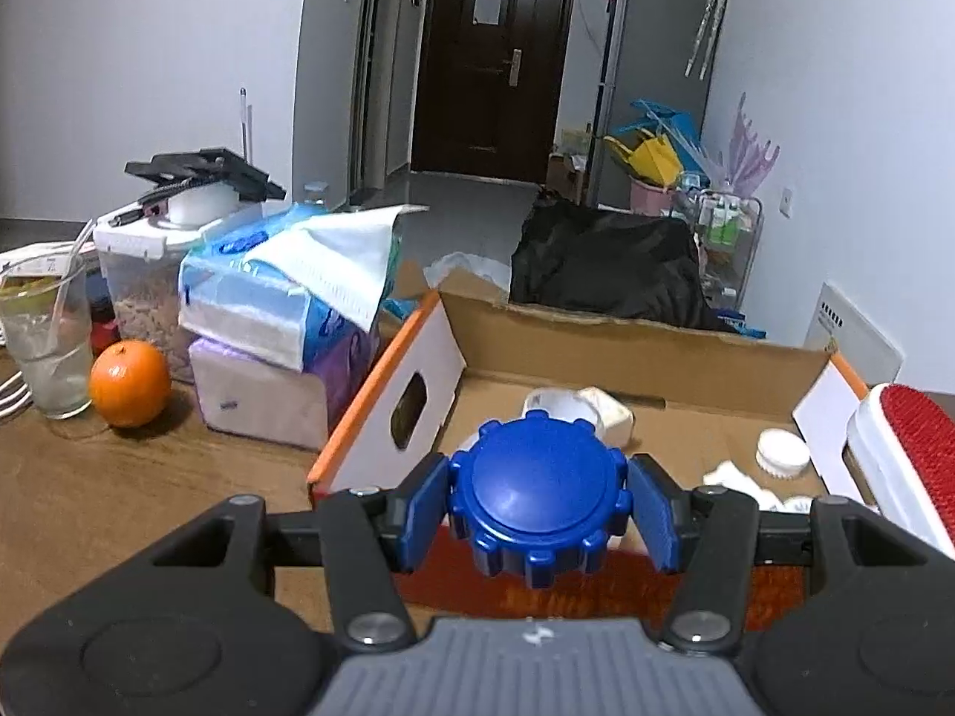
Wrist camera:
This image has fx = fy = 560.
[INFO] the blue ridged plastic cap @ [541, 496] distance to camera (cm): 13.4
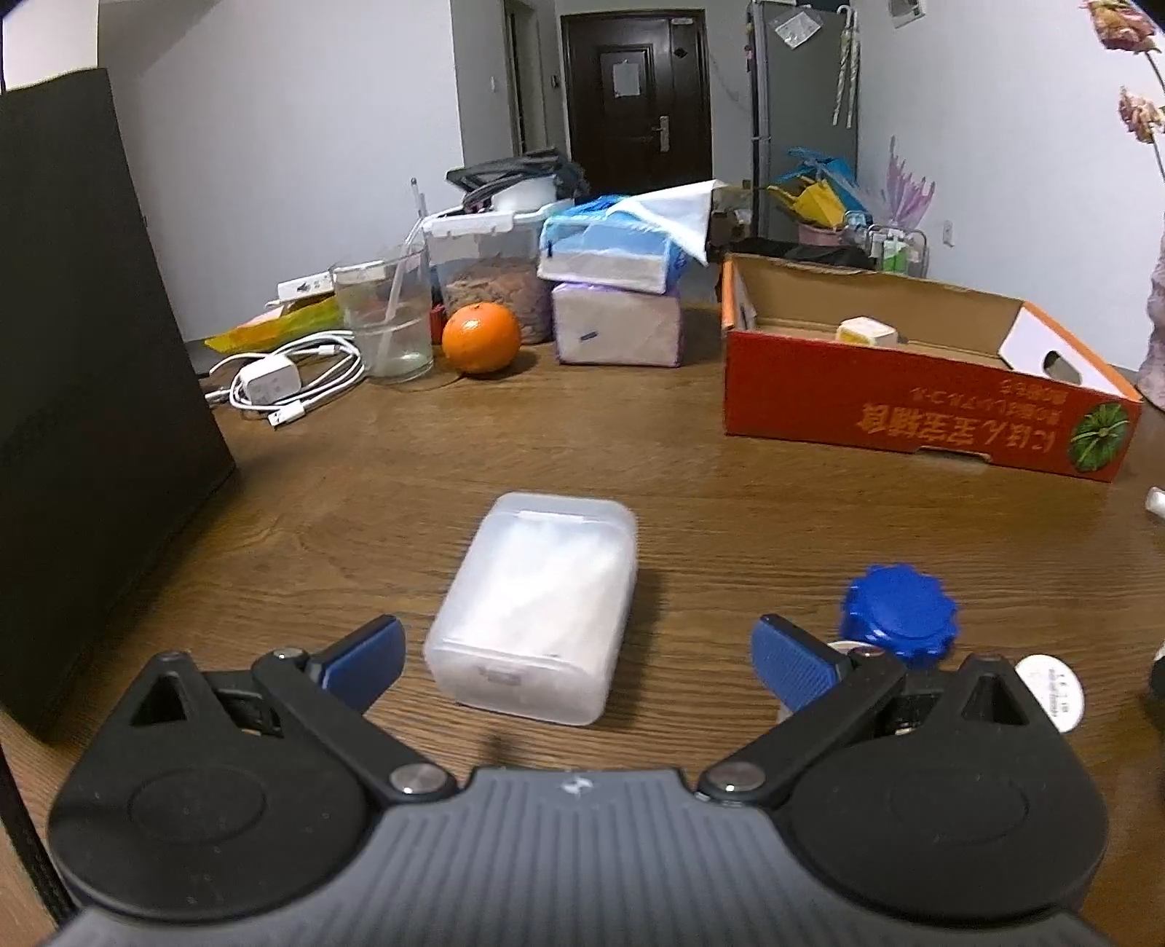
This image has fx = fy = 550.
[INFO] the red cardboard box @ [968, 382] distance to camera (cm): 26.0
